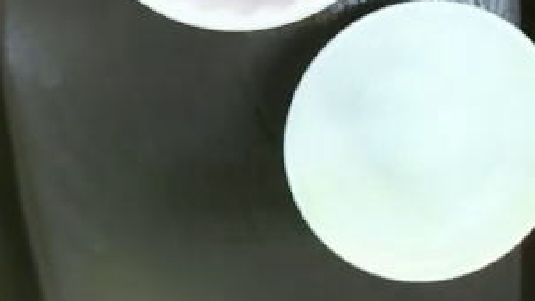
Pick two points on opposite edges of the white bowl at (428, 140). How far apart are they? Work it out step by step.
Real span ≈ 12.5 cm
Edges: (426, 2), (426, 280)
Apparent span = 280 - 2 = 278 px
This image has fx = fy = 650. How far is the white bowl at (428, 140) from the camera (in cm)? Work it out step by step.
Distance = focal length · real span / apparent span = 650 · 12.5 / 278 = 29.2 cm
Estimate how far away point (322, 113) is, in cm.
27.6
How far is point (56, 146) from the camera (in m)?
0.28
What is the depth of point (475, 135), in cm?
28.5
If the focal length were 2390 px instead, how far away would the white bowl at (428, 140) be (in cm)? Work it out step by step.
Distance = focal length · real span / apparent span = 2390 · 12.5 / 278 = 107.5 cm
